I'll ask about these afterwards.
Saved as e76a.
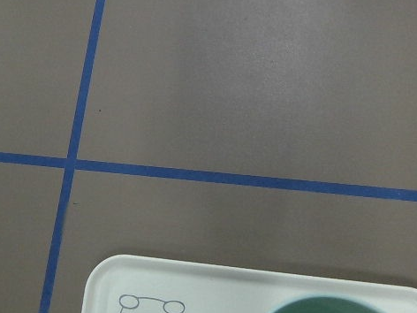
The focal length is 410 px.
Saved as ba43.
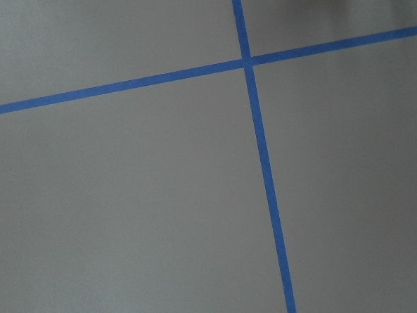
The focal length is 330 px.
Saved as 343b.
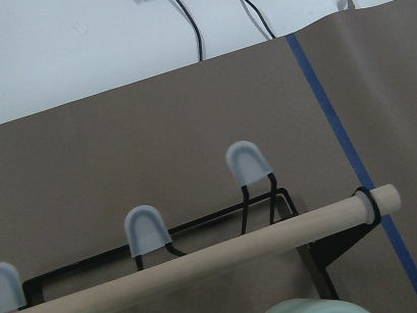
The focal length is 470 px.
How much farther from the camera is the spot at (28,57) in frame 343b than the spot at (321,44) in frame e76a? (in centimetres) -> 19.8
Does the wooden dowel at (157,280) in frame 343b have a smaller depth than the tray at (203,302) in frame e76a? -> yep
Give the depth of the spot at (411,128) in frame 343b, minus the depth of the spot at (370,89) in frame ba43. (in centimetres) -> 6.9
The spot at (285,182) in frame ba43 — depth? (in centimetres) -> 37.3
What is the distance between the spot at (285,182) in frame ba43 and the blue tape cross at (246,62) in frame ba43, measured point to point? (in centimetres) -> 14.4
